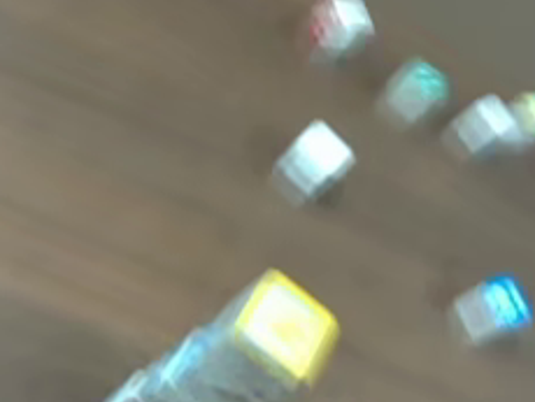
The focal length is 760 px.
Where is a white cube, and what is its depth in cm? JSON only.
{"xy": [312, 166], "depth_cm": 48.4}
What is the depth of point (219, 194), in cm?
47.3
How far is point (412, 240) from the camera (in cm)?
52.5
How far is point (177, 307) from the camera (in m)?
0.425
